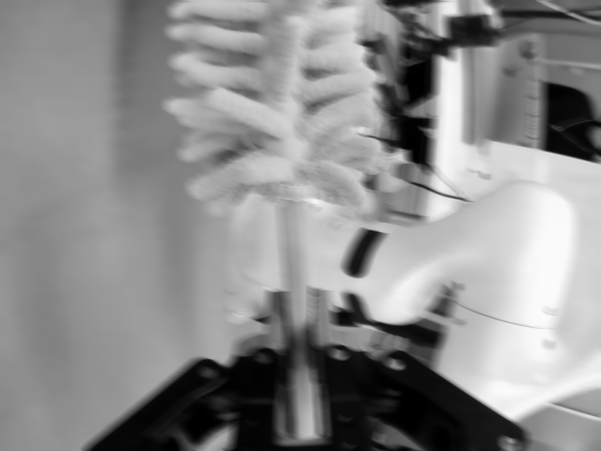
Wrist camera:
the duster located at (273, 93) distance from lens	10 cm
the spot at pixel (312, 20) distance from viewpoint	9 cm
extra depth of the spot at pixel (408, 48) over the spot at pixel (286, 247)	56 cm
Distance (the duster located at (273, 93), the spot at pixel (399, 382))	10 cm
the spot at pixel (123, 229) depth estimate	22 cm
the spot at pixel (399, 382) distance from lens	9 cm
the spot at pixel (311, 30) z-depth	10 cm
